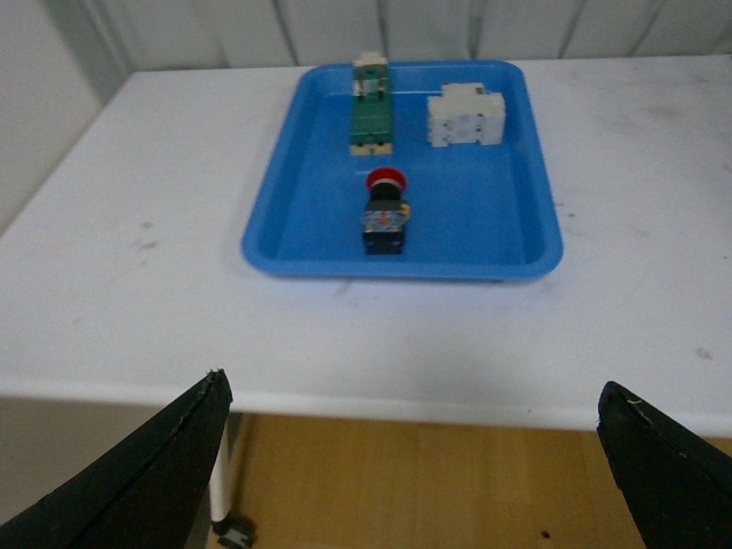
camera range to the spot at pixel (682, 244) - 38.8 cm.
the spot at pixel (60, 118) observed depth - 54.2 cm.
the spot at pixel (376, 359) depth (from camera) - 34.0 cm.
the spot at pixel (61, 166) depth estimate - 53.0 cm.
